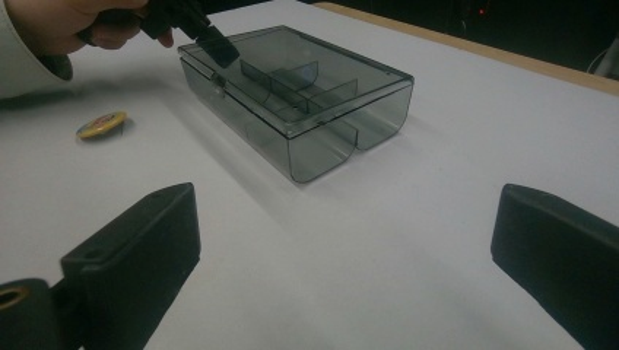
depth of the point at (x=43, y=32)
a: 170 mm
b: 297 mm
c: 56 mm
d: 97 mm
b
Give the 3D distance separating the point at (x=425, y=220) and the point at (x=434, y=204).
17 mm
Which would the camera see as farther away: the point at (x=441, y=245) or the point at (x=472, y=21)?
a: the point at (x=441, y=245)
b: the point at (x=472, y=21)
b
